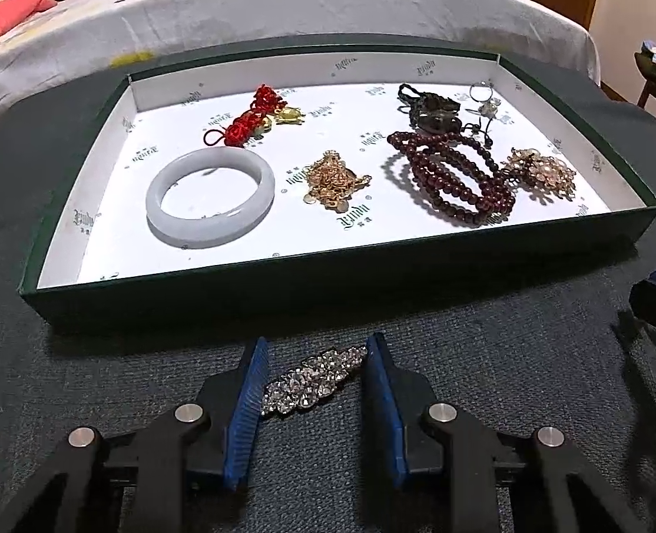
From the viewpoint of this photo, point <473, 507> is 5.1 centimeters away.
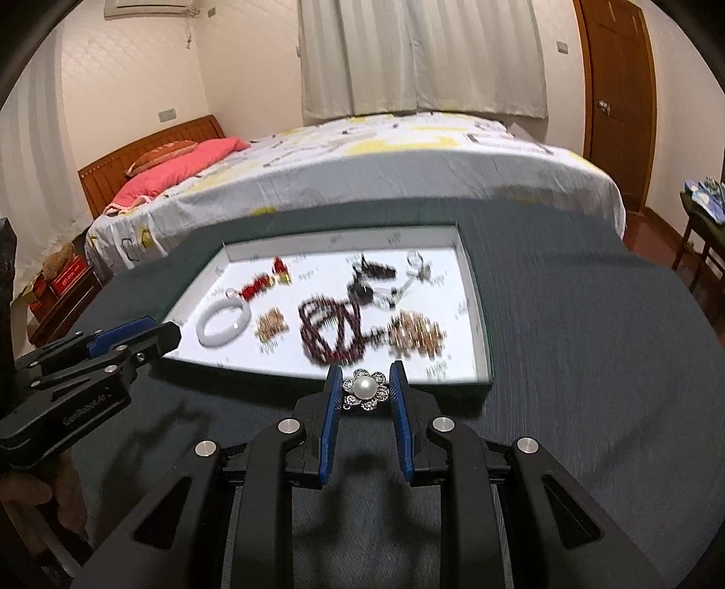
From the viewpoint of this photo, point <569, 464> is 12.3 centimeters away.
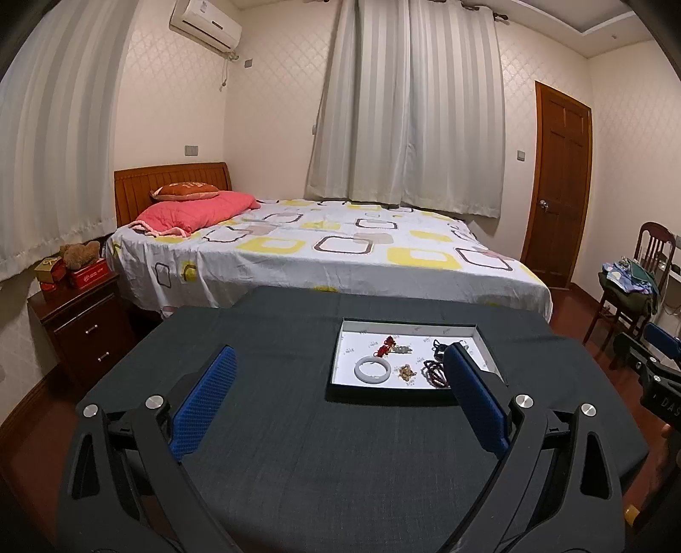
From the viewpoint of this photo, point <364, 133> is 186.1 centimeters away.
